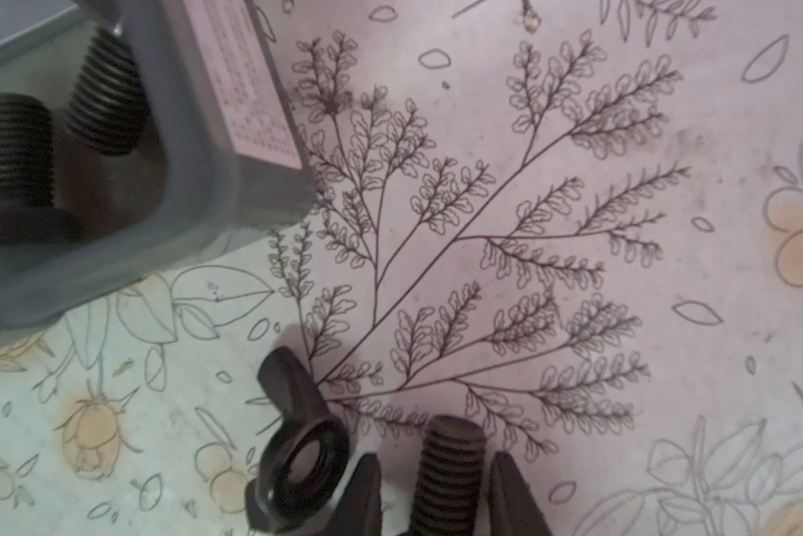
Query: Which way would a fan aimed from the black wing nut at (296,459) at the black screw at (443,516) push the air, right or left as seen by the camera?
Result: right
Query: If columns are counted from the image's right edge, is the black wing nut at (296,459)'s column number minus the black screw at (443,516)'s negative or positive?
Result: positive
